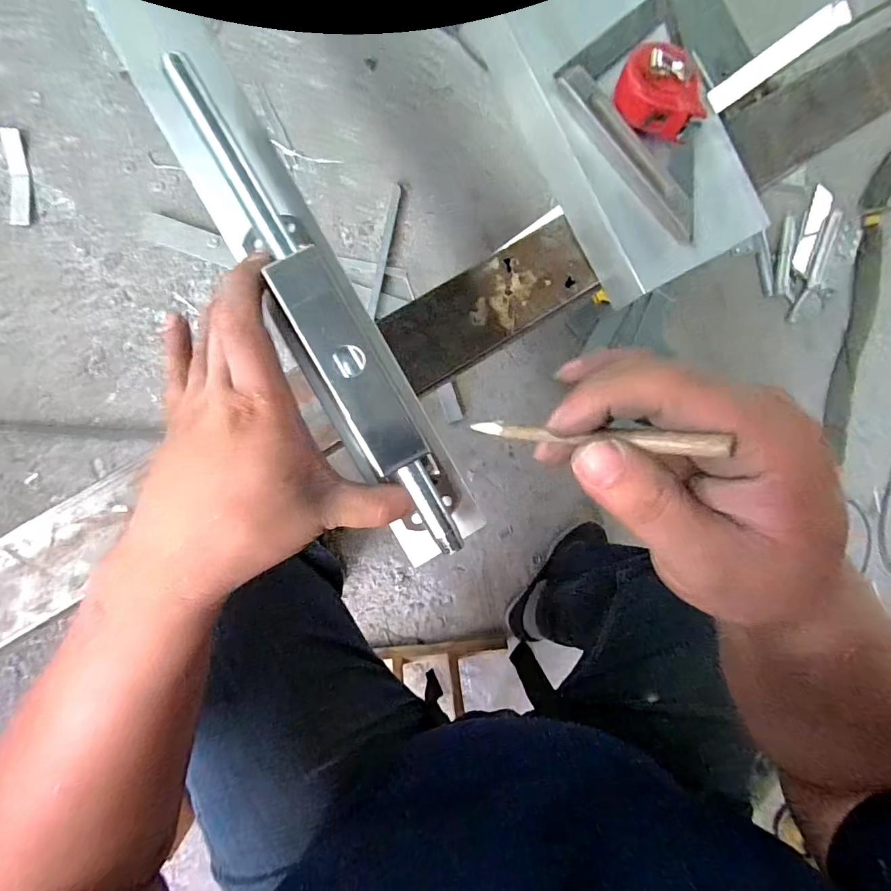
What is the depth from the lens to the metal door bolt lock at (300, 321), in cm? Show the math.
Edges: (196, 72), (436, 545)
Real size across the view ≈ 27.6 cm
Size in the image = √((436 - 196)² + (545 - 72)²) = 530 px
Focal length ≈ 430 px
Distance = focal length · real size / size in the image = 430 · 27.6 / 530 = 22.4 cm
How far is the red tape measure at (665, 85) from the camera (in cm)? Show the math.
Edges: (660, 41), (660, 141)
Real size across the view ≈ 8.3 cm
Size in the image = 141 - 41 = 100 px
Distance = focal length · real size / size in the image = 430 · 8.3 / 100 = 35.7 cm
